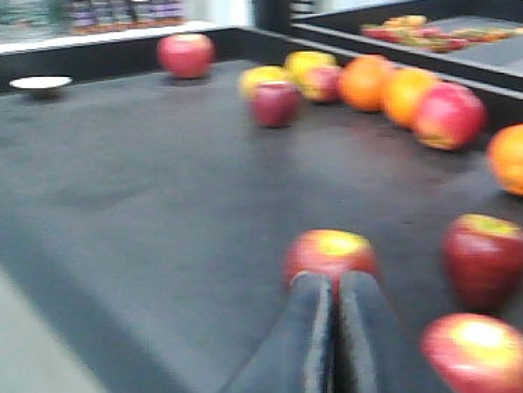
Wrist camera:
Question: Which way must the camera pan, right or left, for the bright red apple seen at (449, 120) to arrive at the middle of the frame?
Answer: right

Question: If the image were cropped to keep only x >= width / 2, would the bright red apple seen at (449, 120) be cut out?
Answer: no

